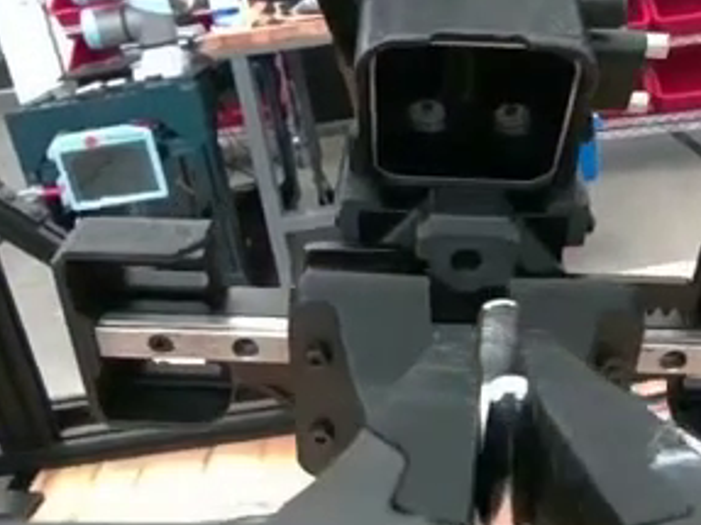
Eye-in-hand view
Tell me the distance from the viewpoint to the point at (152, 509). Answer in a sentence.
In this image, the depth of the point at (152, 509) is roughly 57.3 centimeters.
how far is it the point at (340, 333) to the point at (162, 203)
Answer in a sentence.
The actual distance between the point at (340, 333) and the point at (162, 203) is close to 239.1 centimeters.
I need to know which is nearer the camera, the point at (428, 374) or the point at (633, 181). Answer in a sentence.
Looking at the point at (428, 374) and the point at (633, 181), what sits nearer the lens is the point at (428, 374).
